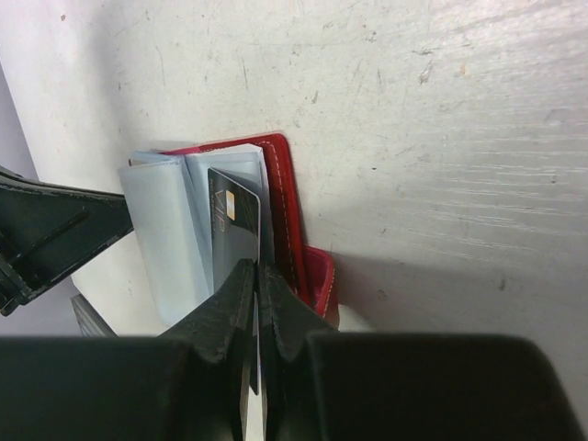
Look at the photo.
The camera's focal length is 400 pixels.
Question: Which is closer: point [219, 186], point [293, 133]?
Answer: point [293, 133]

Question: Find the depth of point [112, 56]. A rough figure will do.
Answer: 23 cm

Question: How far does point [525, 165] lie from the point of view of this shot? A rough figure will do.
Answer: 9 cm

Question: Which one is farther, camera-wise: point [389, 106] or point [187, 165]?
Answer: point [187, 165]

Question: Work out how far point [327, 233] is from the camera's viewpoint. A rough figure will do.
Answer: 14 cm

